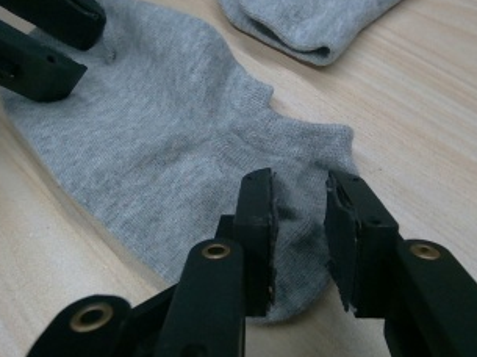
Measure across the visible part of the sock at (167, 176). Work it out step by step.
Actual span ≈ 7.2 cm
Endpoints: (121, 239), (244, 71)
Span in the image = √((244 - 121)² + (239 - 71)²) = 208 px
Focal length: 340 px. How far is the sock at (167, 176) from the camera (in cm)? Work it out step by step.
Distance = focal length × actual span / span in the image = 340 × 7.2 / 208 = 11.8 cm
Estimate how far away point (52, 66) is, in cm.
10.4
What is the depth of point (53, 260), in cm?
11.1
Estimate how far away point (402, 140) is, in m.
0.131
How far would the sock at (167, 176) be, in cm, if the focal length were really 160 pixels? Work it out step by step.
Distance = focal length × actual span / span in the image = 160 × 7.2 / 208 = 5.5 cm
